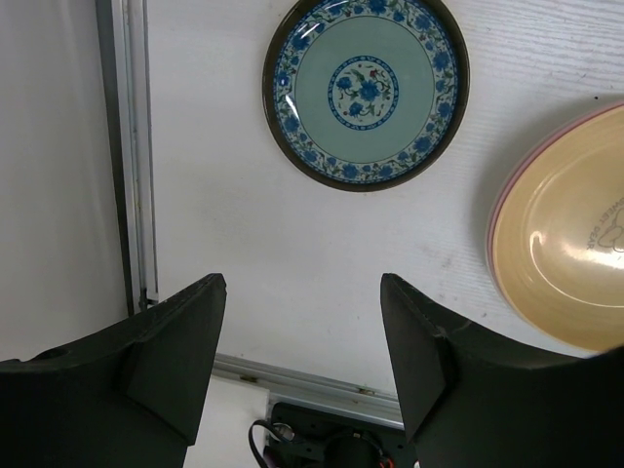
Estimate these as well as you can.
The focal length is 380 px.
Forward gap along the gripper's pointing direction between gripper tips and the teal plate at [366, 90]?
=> roughly 7.4 inches
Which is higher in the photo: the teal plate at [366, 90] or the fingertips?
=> the teal plate at [366, 90]
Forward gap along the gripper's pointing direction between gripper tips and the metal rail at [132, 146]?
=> roughly 8.5 inches
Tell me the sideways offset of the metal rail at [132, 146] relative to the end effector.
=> left: 6.6 inches
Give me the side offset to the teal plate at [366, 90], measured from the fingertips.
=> right: 1.8 inches
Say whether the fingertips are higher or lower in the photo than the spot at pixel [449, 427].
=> higher
